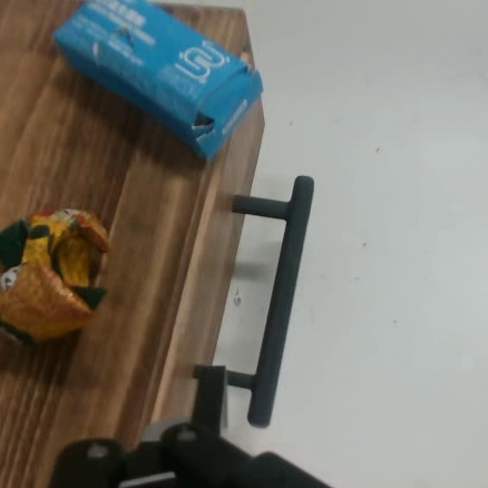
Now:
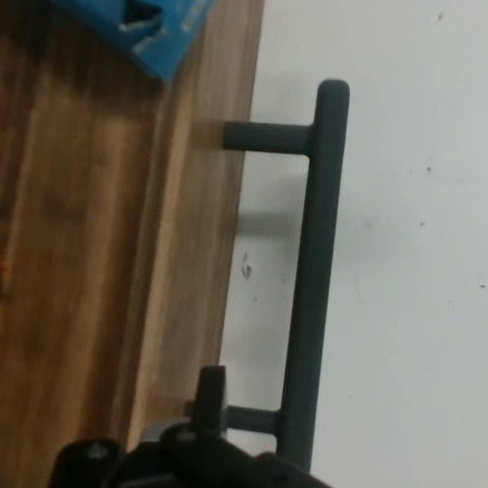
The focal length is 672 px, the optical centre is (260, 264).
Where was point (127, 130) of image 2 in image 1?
[183, 185]
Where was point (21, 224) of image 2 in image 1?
[115, 232]
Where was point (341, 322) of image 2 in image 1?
[299, 339]
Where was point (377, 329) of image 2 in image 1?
[323, 345]
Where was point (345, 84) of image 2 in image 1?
[312, 179]
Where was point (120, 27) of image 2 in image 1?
[192, 127]
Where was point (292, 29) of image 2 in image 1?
[280, 148]
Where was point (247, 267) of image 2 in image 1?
[238, 299]
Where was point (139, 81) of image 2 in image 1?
[193, 159]
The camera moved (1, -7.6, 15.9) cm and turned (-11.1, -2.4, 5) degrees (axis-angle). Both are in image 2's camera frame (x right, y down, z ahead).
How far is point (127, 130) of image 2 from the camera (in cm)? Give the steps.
Match in image 1: (183, 185)
Lens distortion: small
With the camera's turn undone = (183, 185) rotated by (11.1, 2.4, -5) degrees = (196, 55)
Disparity in y = 55 - 130 = -75 px
Pixels from centre = 55 - 264 = -209 px
Depth = (focal length * move down - pixels from centre * move ahead) / disparity = (672 * (-7.6) - (-209) * 15.9) / (-75) = (-5107.2 - (-3323.1)) / (-75) = -1784.1 / (-75) = 23.8 cm
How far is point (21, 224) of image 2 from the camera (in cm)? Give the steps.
Match in image 1: (115, 232)
Lens distortion: small
With the camera's turn undone = (115, 232) rotated by (11.1, 2.4, -5) degrees = (133, 112)
Disparity in x = 133 - 21 = 112 px
Pixels from centre = 133 - 260 = -127 px
Depth = (focal length * move right - pixels from centre * move ahead) / disparity = (672 * 1 - (-127) * 15.9) / 112 = (672 - (-2019.3)) / 112 = 2691.3 / 112 = 24.0 cm
